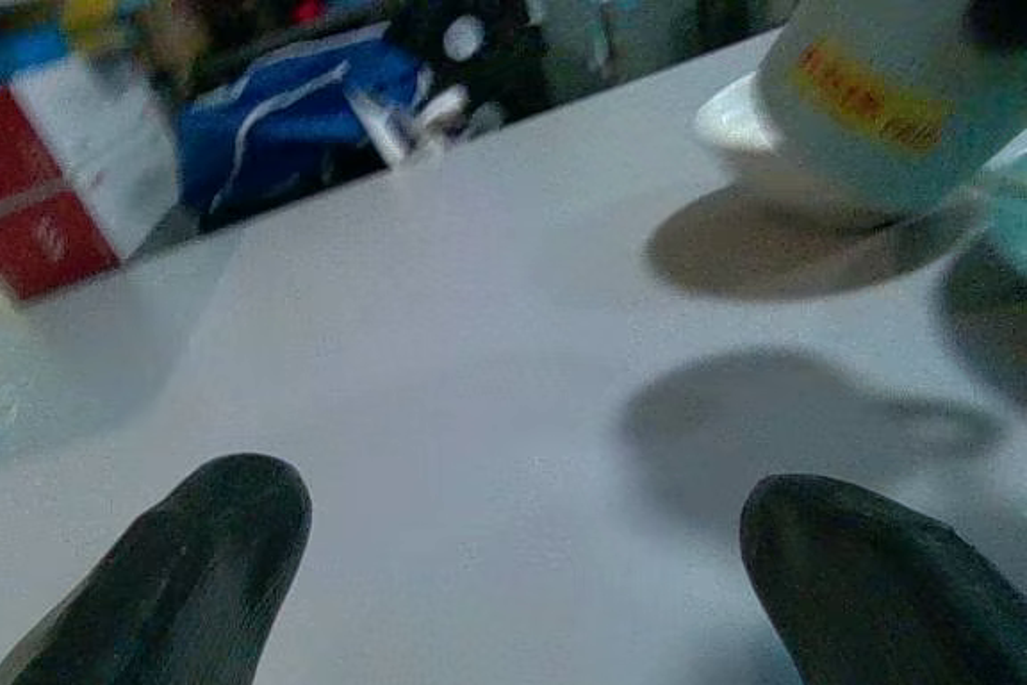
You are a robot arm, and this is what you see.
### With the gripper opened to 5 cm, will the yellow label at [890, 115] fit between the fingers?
Yes.

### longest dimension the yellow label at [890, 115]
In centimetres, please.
5.8 cm.

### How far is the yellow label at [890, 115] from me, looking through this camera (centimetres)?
26.1 cm.

